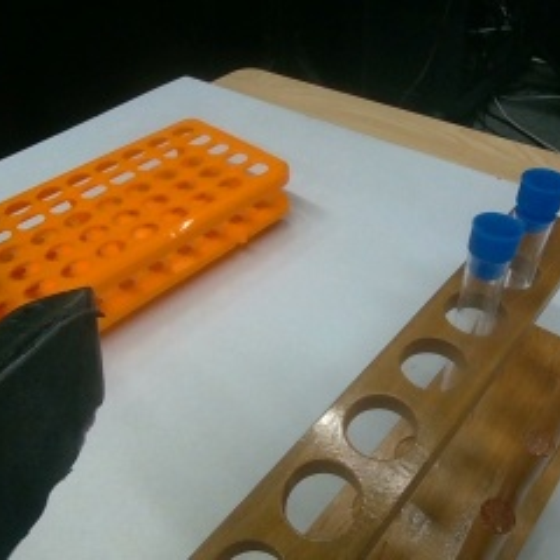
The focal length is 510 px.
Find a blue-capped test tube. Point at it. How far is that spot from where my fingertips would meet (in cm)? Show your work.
Where the fingertips would meet: at (335, 309), depth ≈ 11.2 cm
Blue-capped test tube: at (498, 227), depth ≈ 16.8 cm
Forward = object depth − fingertip depth = 16.8 − 11.2 = 5.6 cm
Right of the fingertips ≈ 5.8 cm
Down from the fingertips ≈ -2.4 cm
Distance = √(forward² + right² + down²) = √(5.6² + 5.8² + (-2.4)²) = 8.4 cm
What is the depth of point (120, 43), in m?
1.105
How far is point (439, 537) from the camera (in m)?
0.199
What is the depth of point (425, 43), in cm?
144.7
